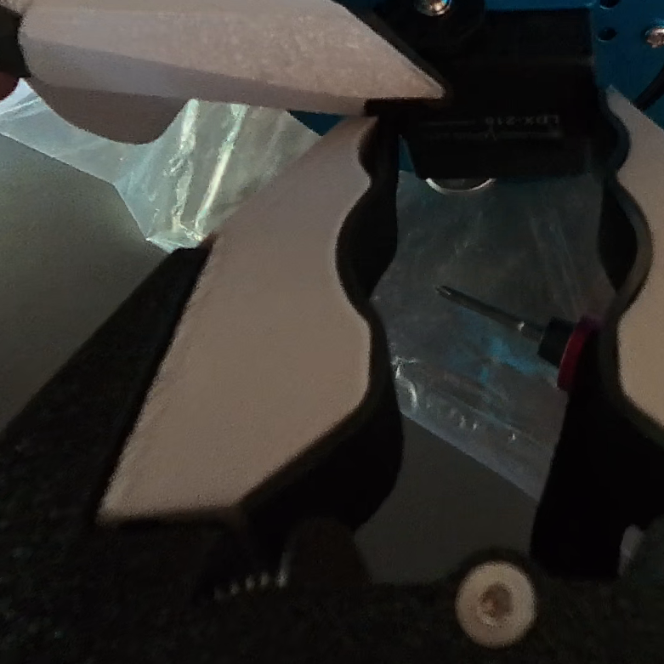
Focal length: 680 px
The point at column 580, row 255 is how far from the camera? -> It's roughly 179 millimetres from the lens.
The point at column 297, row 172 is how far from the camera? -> It's roughly 108 millimetres from the lens.
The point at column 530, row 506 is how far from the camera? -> It's roughly 165 millimetres from the lens.
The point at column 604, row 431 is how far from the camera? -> It's roughly 74 millimetres from the lens.
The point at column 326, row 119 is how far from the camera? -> It's roughly 163 millimetres from the lens.
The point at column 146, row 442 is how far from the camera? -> It's roughly 79 millimetres from the lens.
